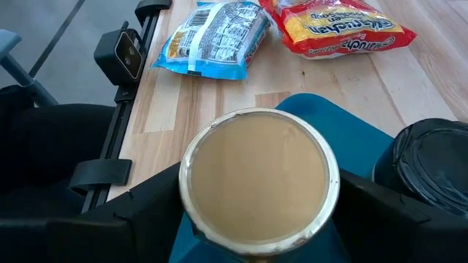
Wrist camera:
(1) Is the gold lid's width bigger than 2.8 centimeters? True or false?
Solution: true
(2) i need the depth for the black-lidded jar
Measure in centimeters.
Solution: approximately 8.7 centimeters
